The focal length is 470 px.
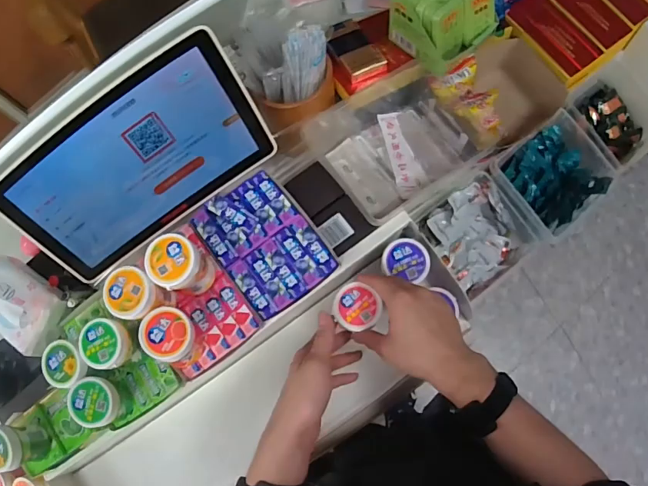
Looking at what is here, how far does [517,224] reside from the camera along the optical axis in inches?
28.28

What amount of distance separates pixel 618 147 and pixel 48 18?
157.1cm

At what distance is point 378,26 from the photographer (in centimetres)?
60.9

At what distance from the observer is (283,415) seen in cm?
40.4

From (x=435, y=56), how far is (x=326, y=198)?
0.238 m

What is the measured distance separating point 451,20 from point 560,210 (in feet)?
1.186

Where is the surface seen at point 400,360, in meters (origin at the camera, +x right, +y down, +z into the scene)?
(0.075, 0.110, 0.439)

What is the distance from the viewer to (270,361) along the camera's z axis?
573mm

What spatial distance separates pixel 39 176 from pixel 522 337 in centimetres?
146.0

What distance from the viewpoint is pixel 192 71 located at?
38.8cm

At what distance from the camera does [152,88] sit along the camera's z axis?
377mm

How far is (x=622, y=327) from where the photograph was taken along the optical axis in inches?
57.23

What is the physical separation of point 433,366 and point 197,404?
1.049 ft

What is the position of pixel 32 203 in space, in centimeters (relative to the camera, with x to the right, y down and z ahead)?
(-26.3, -4.3, 37.2)

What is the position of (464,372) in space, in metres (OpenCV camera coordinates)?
(0.133, 0.114, 0.412)

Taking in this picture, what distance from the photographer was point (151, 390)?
0.510 m

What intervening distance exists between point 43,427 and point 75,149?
0.353 meters

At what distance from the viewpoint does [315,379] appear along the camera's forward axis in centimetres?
41.4
